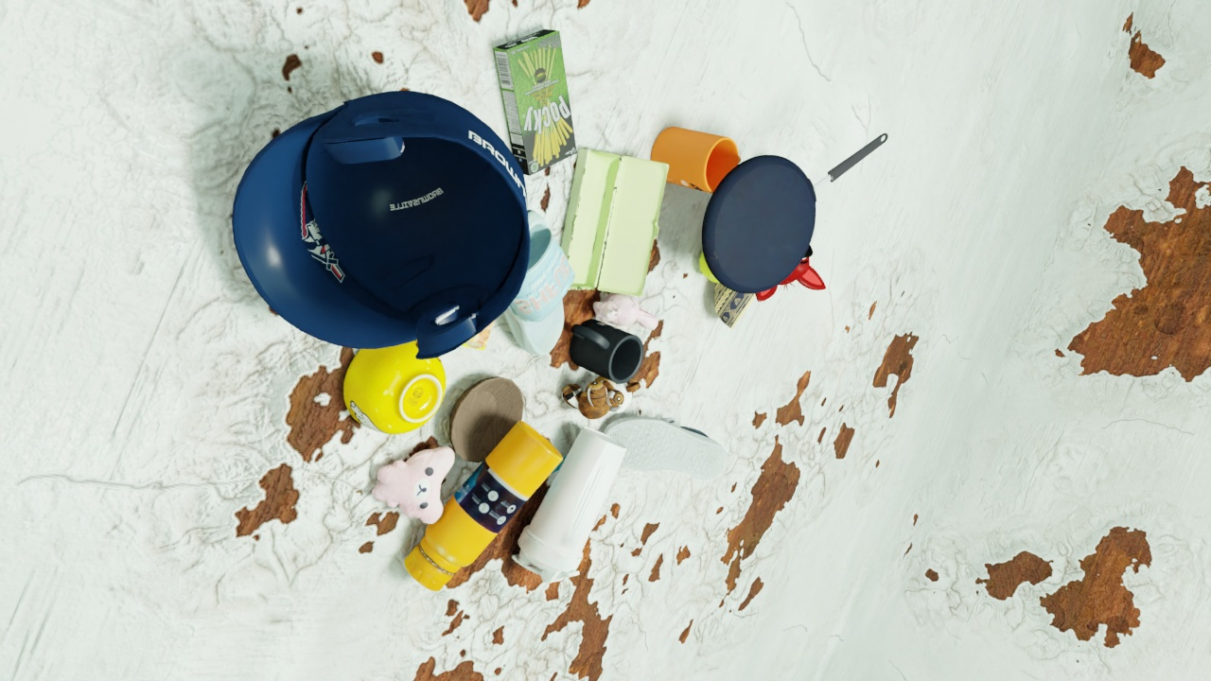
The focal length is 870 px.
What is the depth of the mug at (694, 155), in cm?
121.9
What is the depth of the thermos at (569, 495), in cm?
124.4
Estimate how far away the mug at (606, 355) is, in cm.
120.1
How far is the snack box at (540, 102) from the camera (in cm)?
101.7
